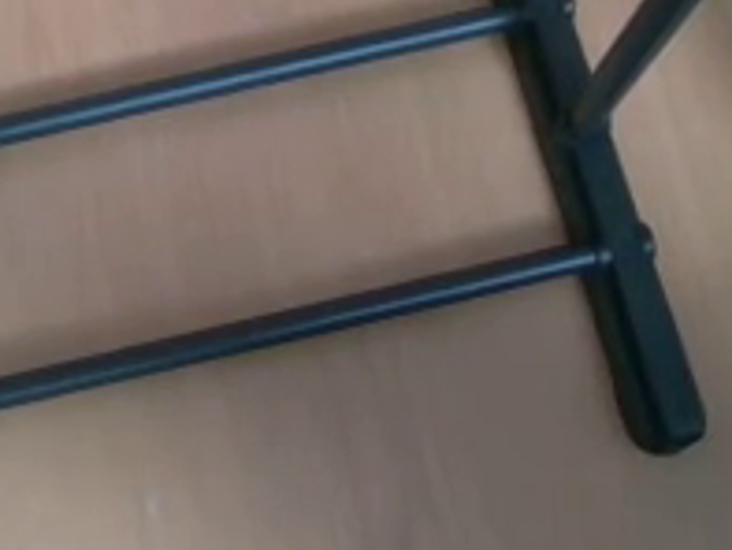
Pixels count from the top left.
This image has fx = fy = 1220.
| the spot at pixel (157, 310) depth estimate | 0.76 m. |
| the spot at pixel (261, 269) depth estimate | 0.78 m. |
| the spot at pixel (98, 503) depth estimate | 0.74 m. |
